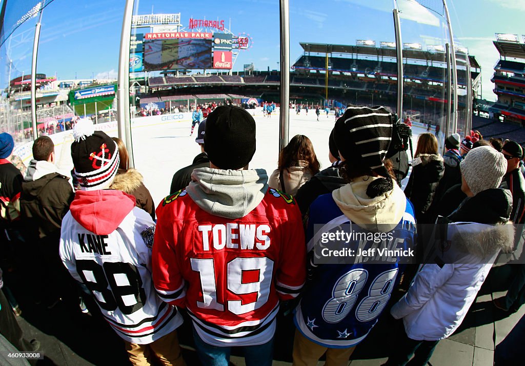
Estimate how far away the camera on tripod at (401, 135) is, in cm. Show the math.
Edges: (395, 113), (390, 157)
Physical size ~ 26.6 cm
Size in pixels = sqrt((395 - 390)**2 + (157 - 113)**2) = 44 px
Focal length ~ 280 px
Distance = focal length * physical size / size in pixels = 280 * 26.6 / 44 = 169.3 cm
